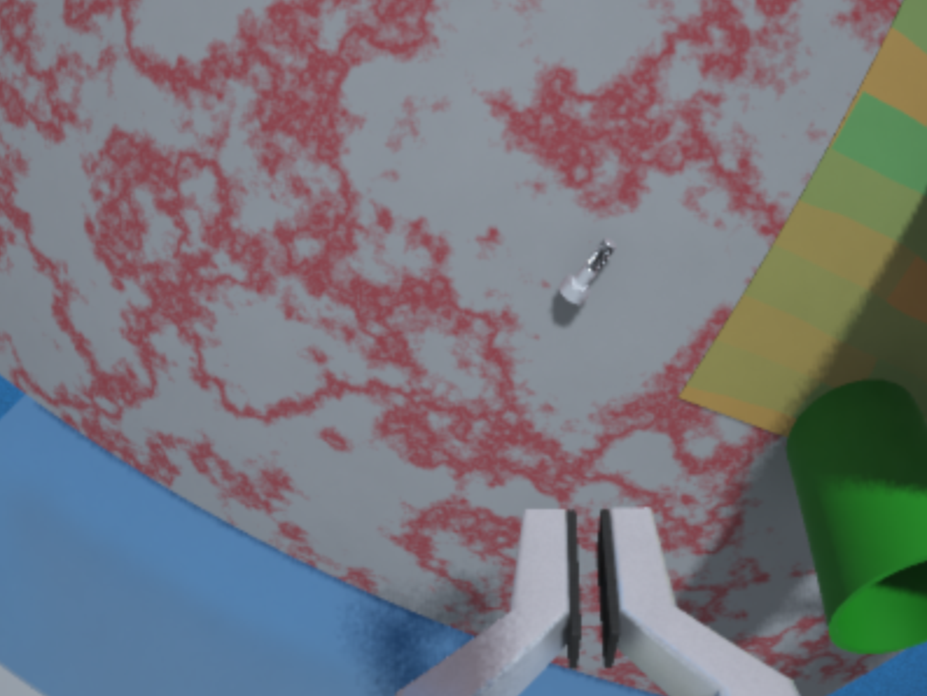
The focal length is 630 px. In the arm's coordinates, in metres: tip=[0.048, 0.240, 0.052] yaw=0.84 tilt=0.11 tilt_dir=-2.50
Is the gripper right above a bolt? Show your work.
Bolt: at (587, 274)
Going straight down, the gripper lands at: (602, 271)
Gap right in the picture ≈ -0.005 m
Gap up in the picture ≈ 0.003 m
Picture right, in the arm's axes = (cos(yaw), sin(yaw)) = (cos(0.84), sin(0.84)) = (0.667, 0.745)
Picture up, in the arm's axes = (-sin(yaw), cos(yaw)) = (-0.745, 0.667)
Move = gap right * picture right + gap up * picture up = -0.005 * (0.667, 0.745) + 0.003 * (-0.745, 0.667) = (-0.006, -0.002) m
Goal = tip + move = (0.048, 0.240) + (-0.006, -0.002) = (0.042, 0.238) m
Length of the move = sqrt((-0.006)^2 + (-0.002)^2) = 0.006 m
Lined up (within 0.02 m)? 0.006 < 0.02, so yes
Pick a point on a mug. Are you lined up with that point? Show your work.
Mug: at (890, 522)
Going straight down, the gripper lands at: (602, 271)
Gap right in the picture ≈ 0.108 m
Gap up in the picture ≈ -0.048 m
Picture right, in the arm's axes = (cos(yaw), sin(yaw)) = (cos(0.84), sin(0.84)) = (0.667, 0.745)
Picture up, in the arm's axes = (-sin(yaw), cos(yaw)) = (-0.745, 0.667)
Move = gap right * picture right + gap up * picture up = 0.108 * (0.667, 0.745) + (-0.048) * (-0.745, 0.667) = (0.108, 0.048) m
Goal = tip + move = (0.048, 0.240) + (0.108, 0.048) = (0.156, 0.288) m
Length of the move = sqrt(0.108^2 + 0.048^2) = 0.118 m
Lined up (within 0.02 m)? 0.118 >= 0.02, so no
